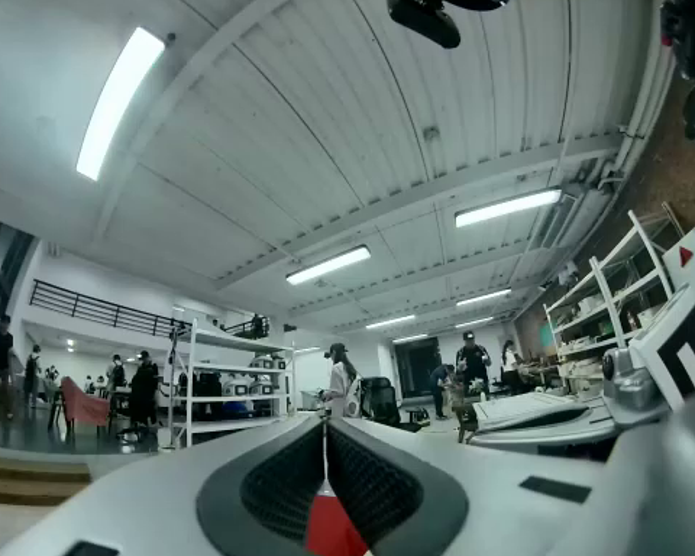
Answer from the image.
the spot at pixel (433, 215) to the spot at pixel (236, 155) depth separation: 106 centimeters.
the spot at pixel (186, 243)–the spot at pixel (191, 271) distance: 74 centimeters.
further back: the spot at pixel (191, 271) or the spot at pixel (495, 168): The spot at pixel (191, 271).
